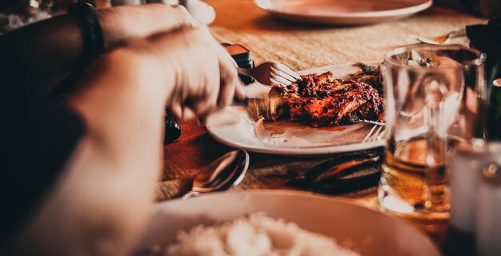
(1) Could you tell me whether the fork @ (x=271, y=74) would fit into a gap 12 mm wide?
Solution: No
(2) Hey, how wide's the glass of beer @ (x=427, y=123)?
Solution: 92 mm
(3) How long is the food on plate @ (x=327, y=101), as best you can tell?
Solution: 138 mm
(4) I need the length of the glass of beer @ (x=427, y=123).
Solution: 160 mm
